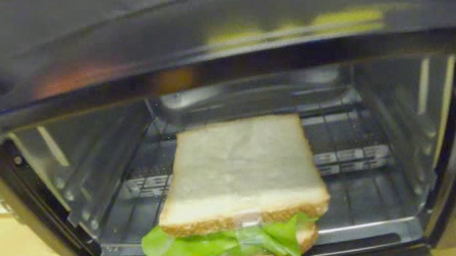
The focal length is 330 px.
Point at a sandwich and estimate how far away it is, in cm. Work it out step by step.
Position in the image: (246, 200)
Endpoints: (163, 205), (323, 184)
Size in the image = sqrt((323 - 163)**2 + (205 - 184)**2) = 161 px
Actual size ~ 11.1 cm
Depth = focal length * actual size / size in the image = 330 * 11.1 / 161 = 22.8 cm
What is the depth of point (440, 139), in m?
0.158
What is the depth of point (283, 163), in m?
0.230
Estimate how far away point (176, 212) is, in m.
0.220
